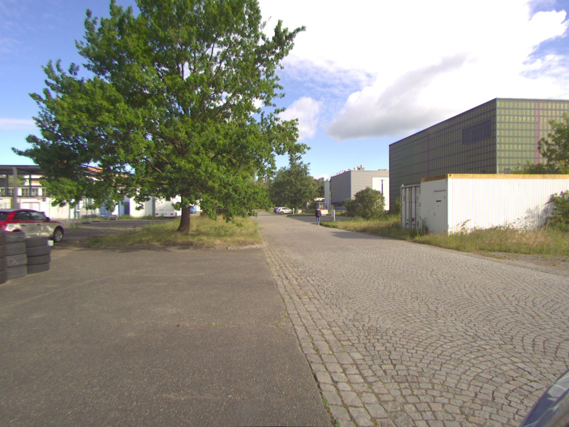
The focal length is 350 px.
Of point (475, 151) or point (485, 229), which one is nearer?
point (485, 229)

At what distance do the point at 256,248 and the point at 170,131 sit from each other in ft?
16.8

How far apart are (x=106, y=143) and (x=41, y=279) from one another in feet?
23.2

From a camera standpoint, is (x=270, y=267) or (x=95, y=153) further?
(x=95, y=153)

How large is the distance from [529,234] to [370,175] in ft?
203

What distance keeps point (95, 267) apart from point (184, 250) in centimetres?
383

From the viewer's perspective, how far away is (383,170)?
73.7 metres

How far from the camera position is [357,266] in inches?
359

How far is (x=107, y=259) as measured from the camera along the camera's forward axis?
33.5ft

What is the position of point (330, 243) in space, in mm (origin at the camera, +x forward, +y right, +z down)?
(14587, 1897, 1199)

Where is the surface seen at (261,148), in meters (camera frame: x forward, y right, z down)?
(13.07, -0.83, -2.33)

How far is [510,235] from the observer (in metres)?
12.8

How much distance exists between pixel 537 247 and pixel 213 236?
11.6m

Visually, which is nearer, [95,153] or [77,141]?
[95,153]

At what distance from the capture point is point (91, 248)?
42.9 ft

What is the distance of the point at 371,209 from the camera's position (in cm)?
3234

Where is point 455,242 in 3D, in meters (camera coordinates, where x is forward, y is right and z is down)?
(12.97, 6.22, 1.00)

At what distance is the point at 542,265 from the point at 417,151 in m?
38.8

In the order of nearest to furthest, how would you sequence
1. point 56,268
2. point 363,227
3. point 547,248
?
point 56,268
point 547,248
point 363,227

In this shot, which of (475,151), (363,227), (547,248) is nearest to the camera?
(547,248)

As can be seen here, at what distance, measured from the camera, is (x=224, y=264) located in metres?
9.37

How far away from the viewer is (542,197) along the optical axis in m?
15.6

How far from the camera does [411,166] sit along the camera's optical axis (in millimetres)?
47713
